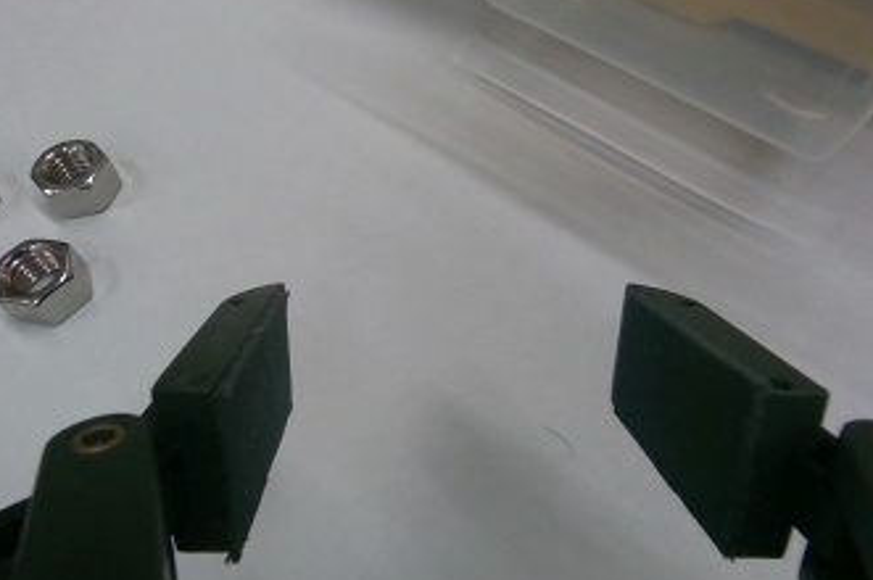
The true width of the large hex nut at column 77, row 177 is 2.0 cm.
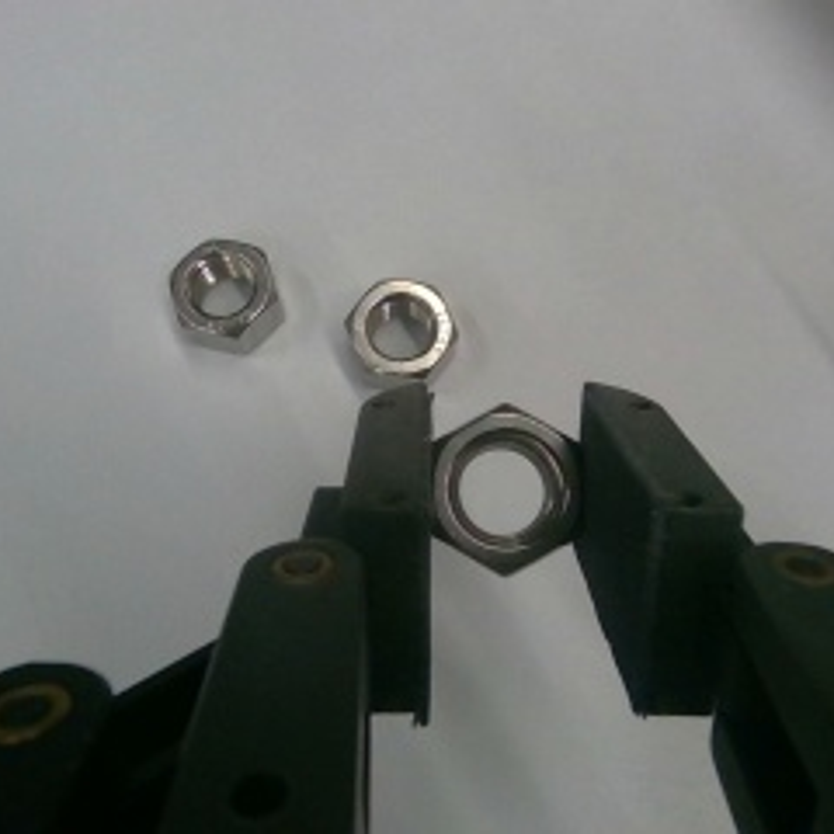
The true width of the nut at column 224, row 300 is 2.0 cm.
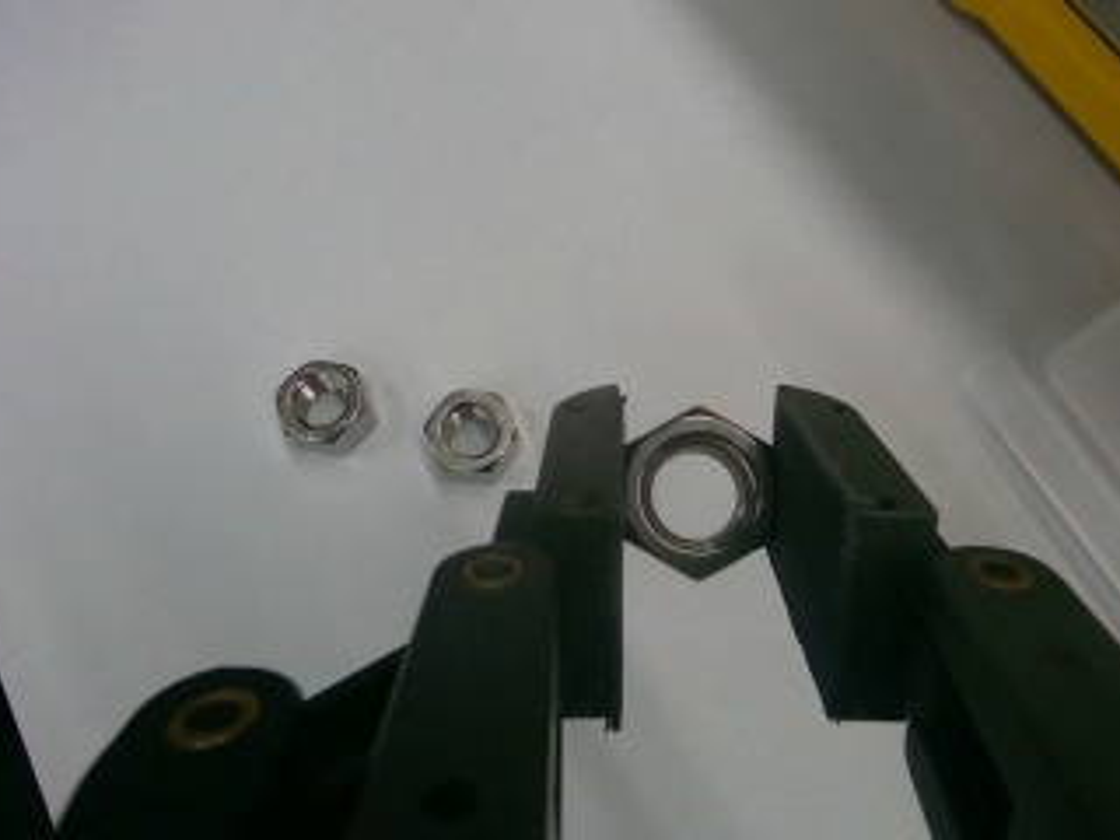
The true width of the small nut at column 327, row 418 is 2.3 cm.
